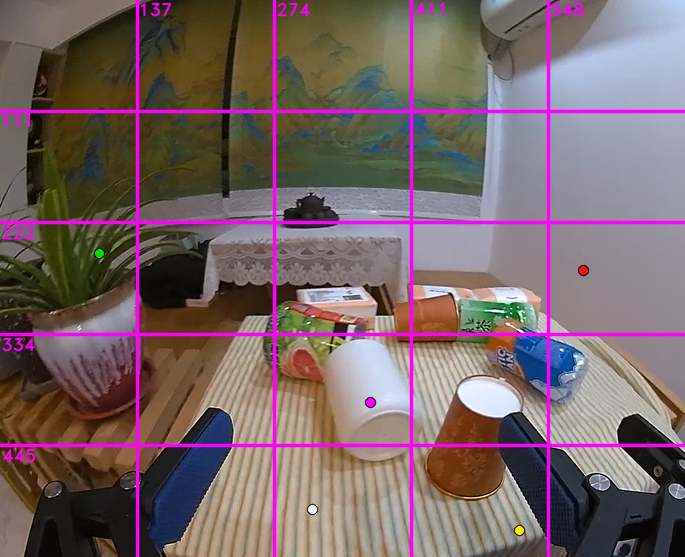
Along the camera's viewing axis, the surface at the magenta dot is 23 cm out.
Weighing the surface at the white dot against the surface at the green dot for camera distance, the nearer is the surface at the white dot.
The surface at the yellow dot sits 16 cm from the camera.
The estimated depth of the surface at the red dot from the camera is 103 cm.
